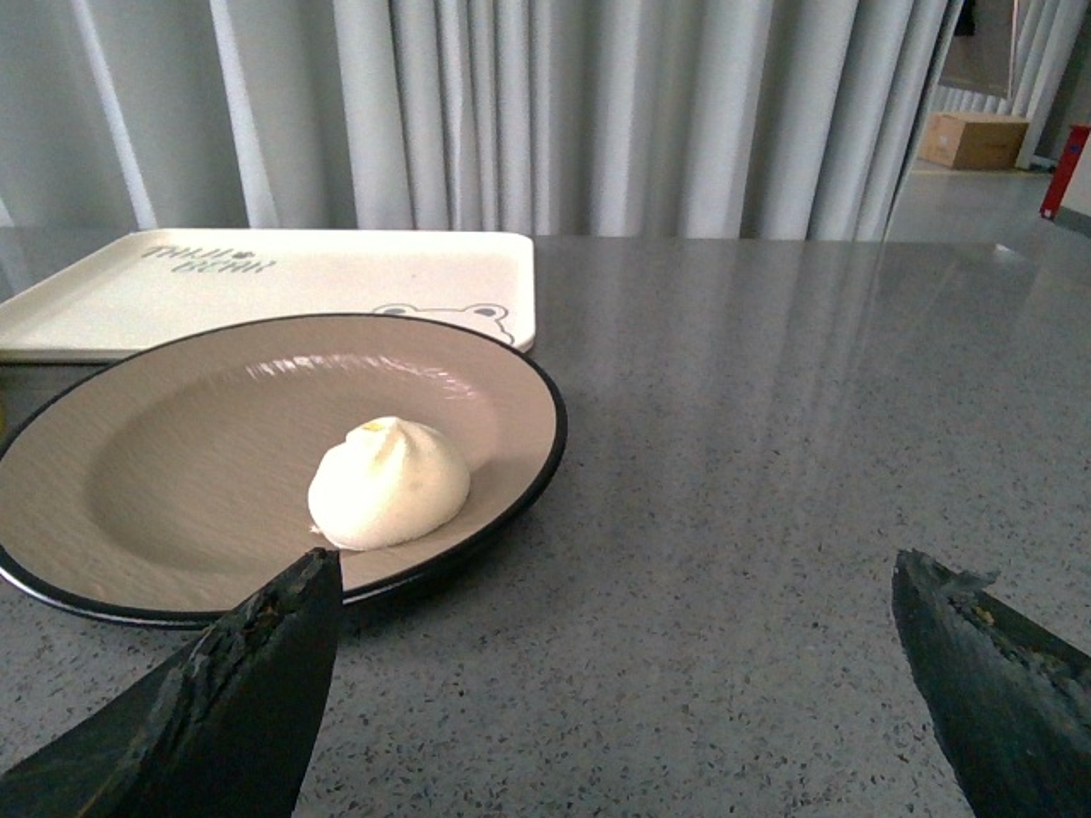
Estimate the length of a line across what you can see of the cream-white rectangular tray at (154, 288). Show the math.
Real span ≈ 38.5 cm
Edges: (14, 297), (532, 285)
Span in the image = √((532 - 14)² + (297 - 285)²) = 518 px
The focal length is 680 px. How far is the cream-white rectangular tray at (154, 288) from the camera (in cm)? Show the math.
Distance from the camera = focal length × real span / span in the image = 680 × 38.5 / 518 = 50.5 cm
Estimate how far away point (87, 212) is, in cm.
75.4
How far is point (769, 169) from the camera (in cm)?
71.6
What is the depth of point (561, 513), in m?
0.314
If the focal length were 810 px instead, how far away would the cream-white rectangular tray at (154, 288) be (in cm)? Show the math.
Distance from the camera = focal length × real span / span in the image = 810 × 38.5 / 518 = 60.2 cm
